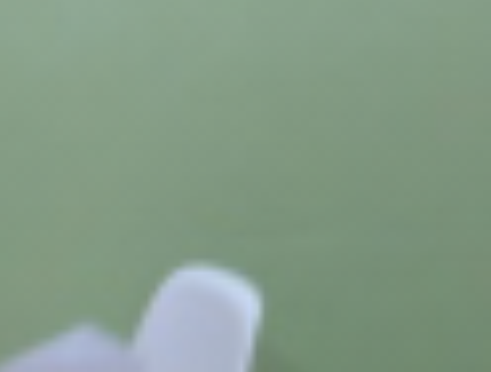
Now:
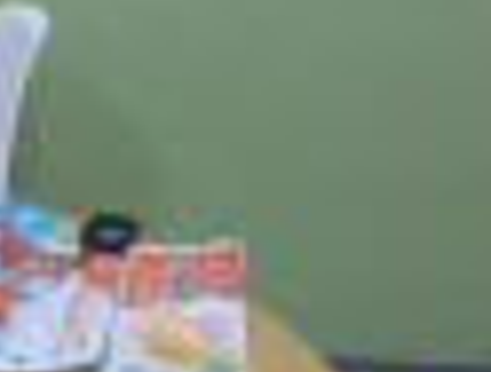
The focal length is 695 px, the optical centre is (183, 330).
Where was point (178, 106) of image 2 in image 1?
[340, 353]
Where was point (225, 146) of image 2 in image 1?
out of view
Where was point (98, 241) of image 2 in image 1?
out of view
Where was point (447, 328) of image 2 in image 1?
out of view
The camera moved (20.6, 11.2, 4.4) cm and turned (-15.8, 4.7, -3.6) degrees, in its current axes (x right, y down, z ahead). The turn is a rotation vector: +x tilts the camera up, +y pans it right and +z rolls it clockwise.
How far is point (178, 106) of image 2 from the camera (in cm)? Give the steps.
Match in image 1: (340, 353)
Lens distortion: too large to triangulate
Depth by eye ≈ 121.0 cm
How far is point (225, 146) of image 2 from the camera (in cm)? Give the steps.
Match in image 1: out of view, so can't triangulate
Depth by eye ≈ 125.4 cm
